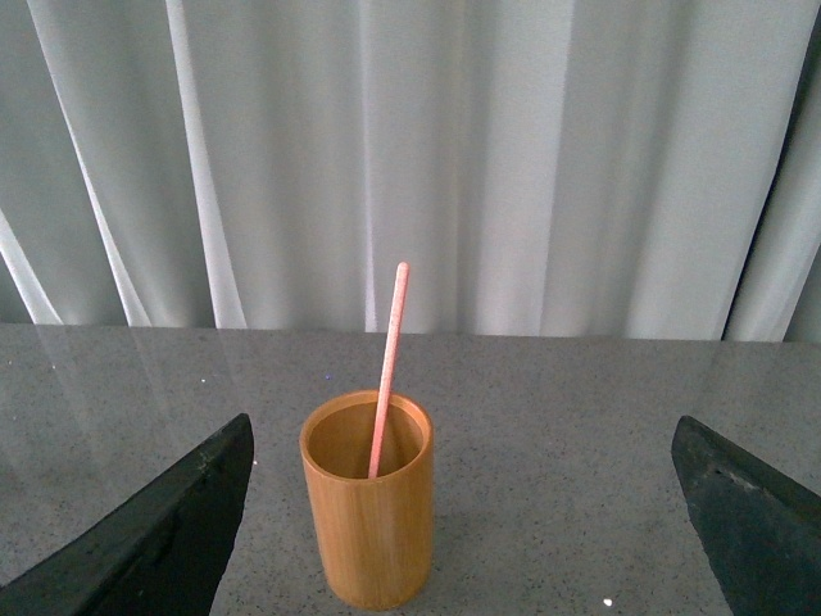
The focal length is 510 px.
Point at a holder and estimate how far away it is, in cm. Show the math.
Pixel: (367, 513)
Edges: (311, 499), (431, 499)
Apparent span = 431 - 311 = 120 px
Actual span ≈ 7.5 cm
Depth = focal length × actual span / apparent span = 510 × 7.5 / 120 = 31.9 cm
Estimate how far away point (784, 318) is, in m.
0.62
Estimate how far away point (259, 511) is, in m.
0.42
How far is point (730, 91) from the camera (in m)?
0.49
